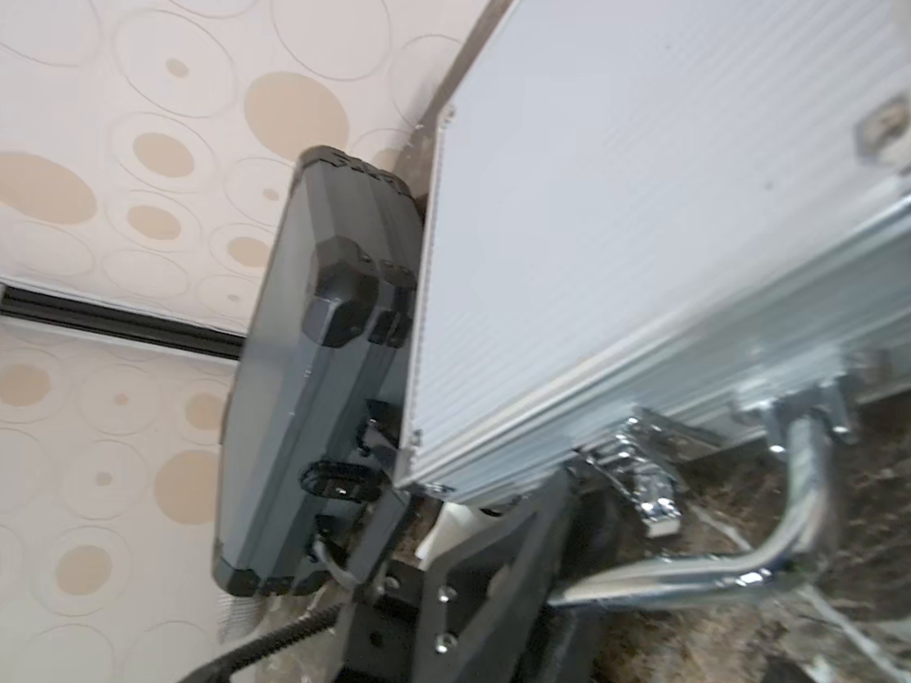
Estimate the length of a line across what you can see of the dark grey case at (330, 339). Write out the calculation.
True size ≈ 35.5 cm
Edge pixels: (274, 593), (369, 165)
Size in the image = √((369 − 274)² + (593 − 165)²) = 438 px
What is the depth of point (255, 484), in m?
0.42
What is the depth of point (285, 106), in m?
0.57
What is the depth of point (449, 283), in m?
0.24
